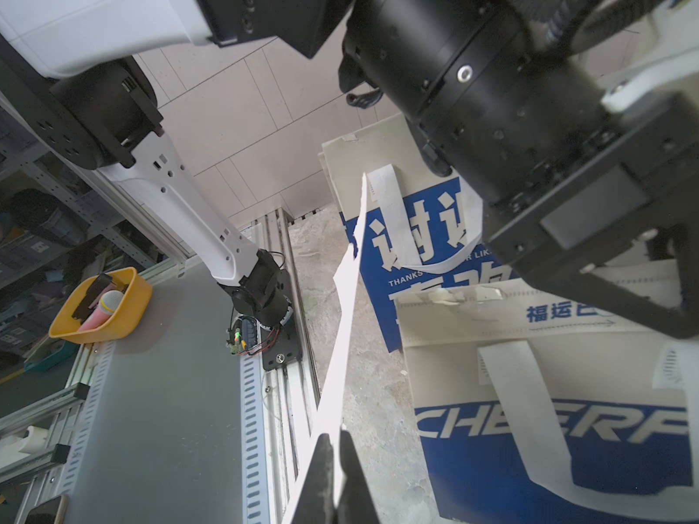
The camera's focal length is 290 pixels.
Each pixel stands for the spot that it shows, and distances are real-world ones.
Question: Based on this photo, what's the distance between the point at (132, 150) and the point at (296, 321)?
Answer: ~13.4 in

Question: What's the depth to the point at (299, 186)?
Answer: ~29.3 in

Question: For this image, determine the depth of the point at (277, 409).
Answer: ~17.5 in

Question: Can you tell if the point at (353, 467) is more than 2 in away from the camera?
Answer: yep

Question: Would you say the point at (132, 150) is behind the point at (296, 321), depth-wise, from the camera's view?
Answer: nope

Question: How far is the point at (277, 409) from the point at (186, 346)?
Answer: ~10.8 in

